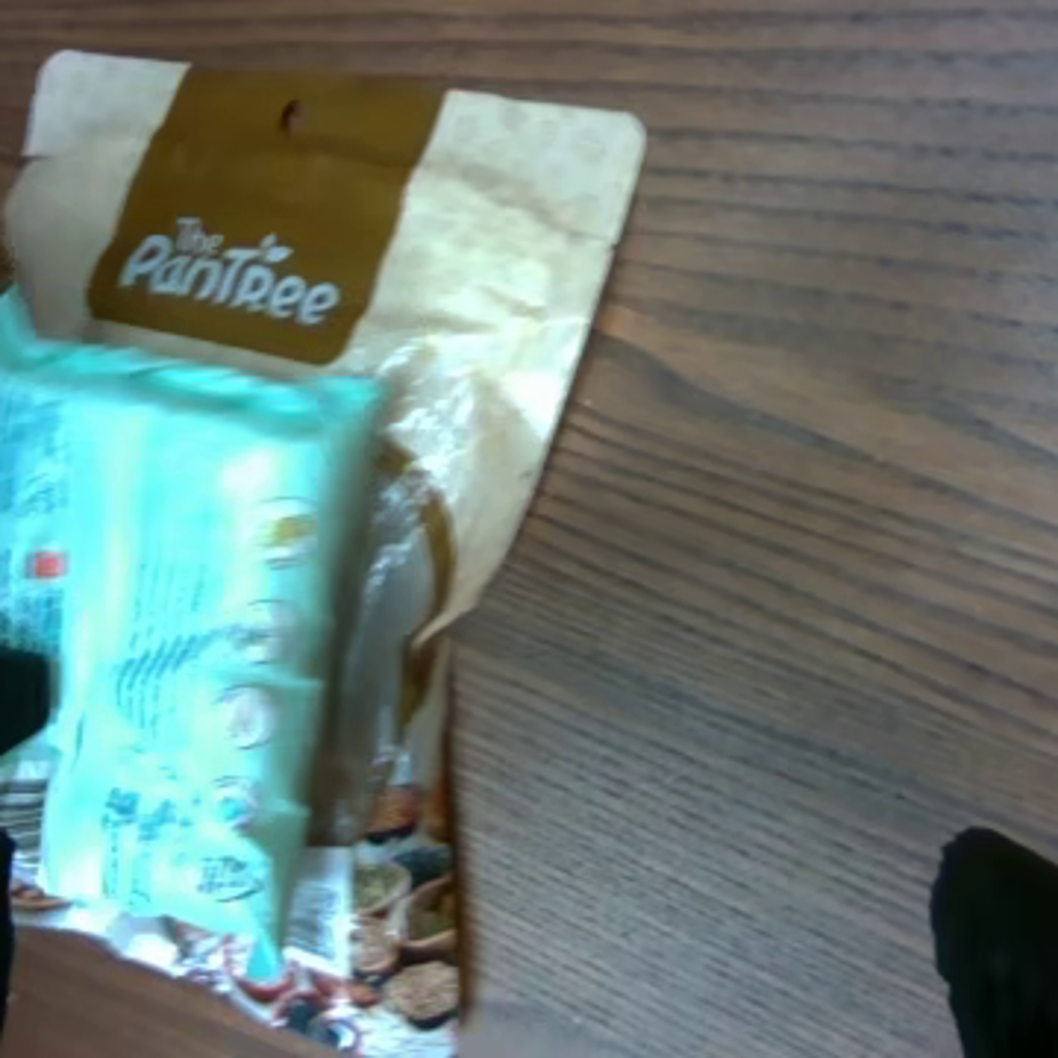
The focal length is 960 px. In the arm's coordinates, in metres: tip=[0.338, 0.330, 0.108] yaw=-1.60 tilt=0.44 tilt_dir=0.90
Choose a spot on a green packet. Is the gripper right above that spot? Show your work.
Green packet: pixel (168, 471)
Going straight down, the gripper lands at: (691, 607)
Error right in the image ~ -0.084 m
Error up in the image ~ 0.031 m
Image right, in the arm's axes = (cos(yaw), sin(yaw)) = (cos(-1.60), sin(-1.60)) = (-0.029, -1.000)
Image up, in the arm's axes = (-sin(yaw), cos(yaw)) = (1.000, -0.029)
Move = error right * image right + error up * image up = -0.084 * (-0.029, -1.000) + 0.031 * (1.000, -0.029) = (0.033, 0.083) m
Goal = tip + move = (0.338, 0.330) + (0.033, 0.083) = (0.371, 0.413) m
Length of the move = sqrt(0.033**2 + 0.083**2) = 0.089 m
Lined up (within 0.02 m)? 0.089 >= 0.02, so no
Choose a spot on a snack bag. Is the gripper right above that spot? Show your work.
Snack bag: pixel (286, 224)
Going straight down, the gripper lands at: (691, 607)
Error right in the image ~ -0.085 m
Error up in the image ~ 0.079 m
Image right, in the arm's axes = (cos(yaw), sin(yaw)) = (cos(-1.60), sin(-1.60)) = (-0.029, -1.000)
Image up, in the arm's axes = (-sin(yaw), cos(yaw)) = (1.000, -0.029)
Move = error right * image right + error up * image up = -0.085 * (-0.029, -1.000) + 0.079 * (1.000, -0.029) = (0.081, 0.083) m
Goal = tip + move = (0.338, 0.330) + (0.081, 0.083) = (0.419, 0.413) m
Length of the move = sqrt(0.081**2 + 0.083**2) = 0.116 m
Lined up (within 0.02 m)? 0.116 >= 0.02, so no
